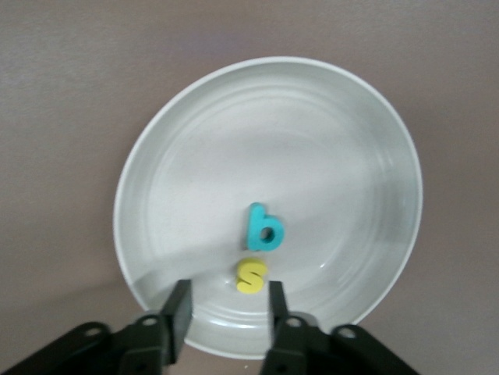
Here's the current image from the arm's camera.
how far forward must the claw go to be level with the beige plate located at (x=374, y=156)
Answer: 0.049 m or so.
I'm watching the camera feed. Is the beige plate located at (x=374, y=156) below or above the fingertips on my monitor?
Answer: The beige plate located at (x=374, y=156) appears above the fingertips in the camera image.
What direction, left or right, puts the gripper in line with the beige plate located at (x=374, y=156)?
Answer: Confirmed: right.
